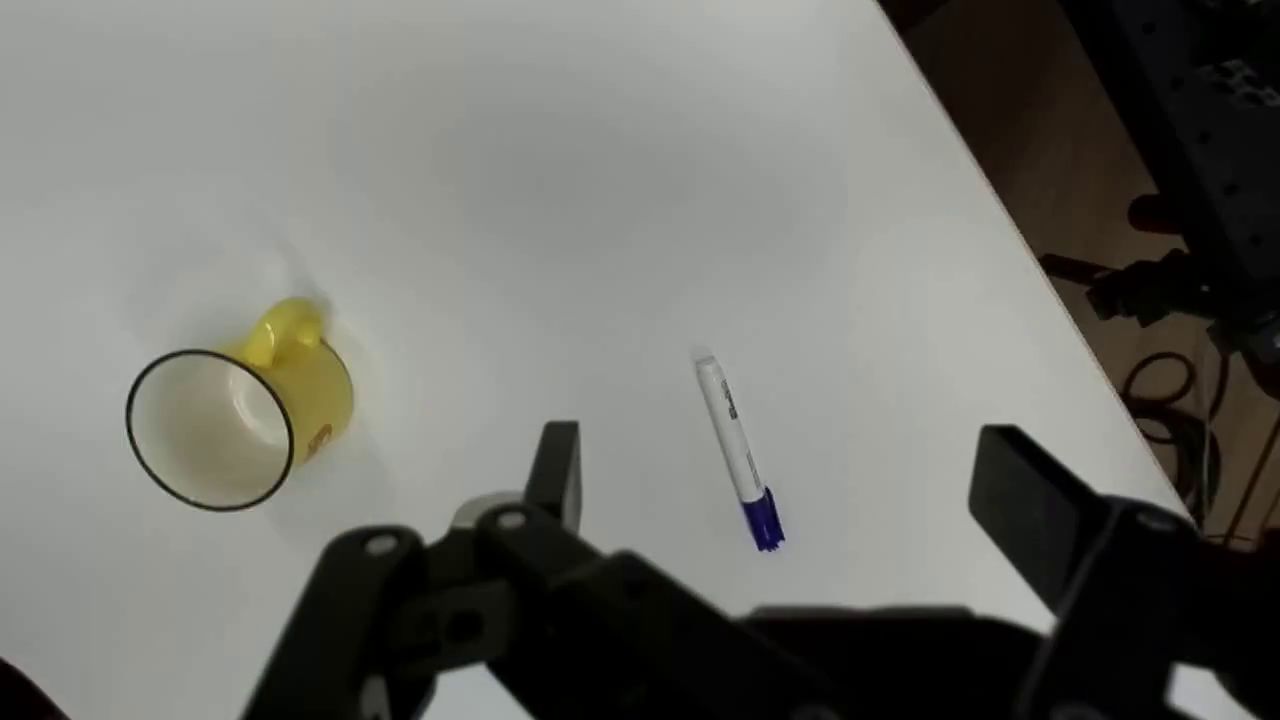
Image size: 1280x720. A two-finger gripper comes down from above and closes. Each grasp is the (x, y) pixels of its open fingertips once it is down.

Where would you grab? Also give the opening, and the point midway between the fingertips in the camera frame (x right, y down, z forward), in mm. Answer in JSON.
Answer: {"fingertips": [[709, 463], [767, 446]], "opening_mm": 39, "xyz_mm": [60, 59, 470]}

